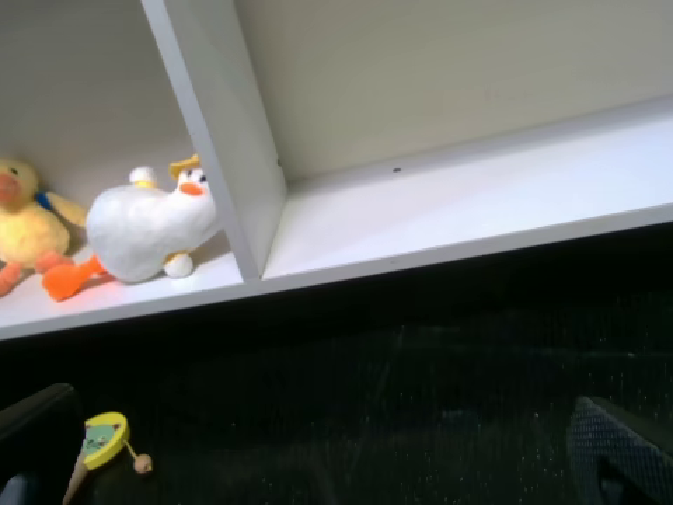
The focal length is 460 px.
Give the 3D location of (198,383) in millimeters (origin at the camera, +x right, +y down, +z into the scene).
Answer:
(-114, 108, 370)

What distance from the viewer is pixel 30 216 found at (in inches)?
16.29

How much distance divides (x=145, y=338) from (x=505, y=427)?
33.7 cm

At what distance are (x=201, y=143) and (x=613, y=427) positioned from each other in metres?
0.251

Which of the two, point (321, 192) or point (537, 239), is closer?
point (537, 239)

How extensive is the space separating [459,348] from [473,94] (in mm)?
260

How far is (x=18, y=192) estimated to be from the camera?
1.340 feet

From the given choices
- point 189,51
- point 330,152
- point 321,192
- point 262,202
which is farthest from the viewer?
point 330,152

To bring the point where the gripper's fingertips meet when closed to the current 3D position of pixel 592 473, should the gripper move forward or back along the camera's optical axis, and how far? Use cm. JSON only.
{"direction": "back", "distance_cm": 1.9}

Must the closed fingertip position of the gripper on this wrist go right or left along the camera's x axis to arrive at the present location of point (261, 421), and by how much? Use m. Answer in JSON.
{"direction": "left", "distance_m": 0.046}

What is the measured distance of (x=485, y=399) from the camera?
29.9cm

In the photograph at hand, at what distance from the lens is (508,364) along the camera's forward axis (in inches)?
12.67

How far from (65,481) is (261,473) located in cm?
21.5

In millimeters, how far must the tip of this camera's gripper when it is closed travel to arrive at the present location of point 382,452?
205

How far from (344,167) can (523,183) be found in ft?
0.637

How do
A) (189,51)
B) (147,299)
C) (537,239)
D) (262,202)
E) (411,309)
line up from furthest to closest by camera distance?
(411,309) → (262,202) → (147,299) → (537,239) → (189,51)

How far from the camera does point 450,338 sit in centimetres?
35.6

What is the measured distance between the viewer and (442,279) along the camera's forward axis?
424mm

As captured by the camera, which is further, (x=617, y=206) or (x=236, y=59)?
(x=236, y=59)

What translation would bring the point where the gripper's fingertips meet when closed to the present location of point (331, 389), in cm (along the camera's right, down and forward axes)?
(0.4, 6.8, 23.6)

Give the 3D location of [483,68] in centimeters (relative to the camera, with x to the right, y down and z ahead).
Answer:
(14.0, -17.7, 45.3)

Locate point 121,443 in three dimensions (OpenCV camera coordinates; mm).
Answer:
(-156, 139, 319)

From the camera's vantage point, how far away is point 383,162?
0.486 meters

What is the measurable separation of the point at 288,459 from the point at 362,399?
0.065 m

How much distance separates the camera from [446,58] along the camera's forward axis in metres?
0.447

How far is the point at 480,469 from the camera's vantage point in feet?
0.846
